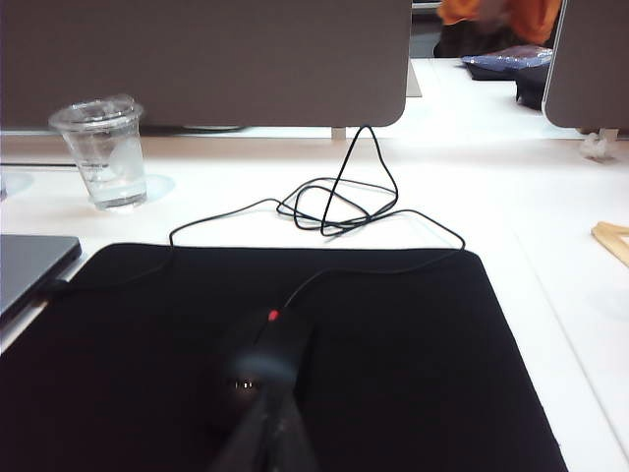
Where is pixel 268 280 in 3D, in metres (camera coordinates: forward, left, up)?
(0.385, 0.044, -0.040)

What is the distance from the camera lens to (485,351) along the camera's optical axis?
306mm

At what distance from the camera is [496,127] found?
0.742 m

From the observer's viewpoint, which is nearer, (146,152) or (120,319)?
(120,319)

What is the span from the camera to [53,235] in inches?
18.71

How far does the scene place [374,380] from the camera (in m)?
0.287

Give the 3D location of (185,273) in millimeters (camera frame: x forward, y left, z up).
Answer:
(398, 120, -35)

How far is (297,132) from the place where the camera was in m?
0.751

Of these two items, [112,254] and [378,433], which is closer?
[378,433]

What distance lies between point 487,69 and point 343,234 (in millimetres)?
859

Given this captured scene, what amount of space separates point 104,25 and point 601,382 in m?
0.744

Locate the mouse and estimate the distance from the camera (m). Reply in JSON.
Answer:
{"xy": [260, 359], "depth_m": 0.268}

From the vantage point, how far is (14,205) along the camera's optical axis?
0.541m

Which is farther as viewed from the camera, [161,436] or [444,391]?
[444,391]

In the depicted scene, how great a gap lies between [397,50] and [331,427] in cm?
53.8

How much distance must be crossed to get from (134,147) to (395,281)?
0.331 meters

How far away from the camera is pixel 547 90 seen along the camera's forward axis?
0.647 meters

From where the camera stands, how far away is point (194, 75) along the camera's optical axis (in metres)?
0.687
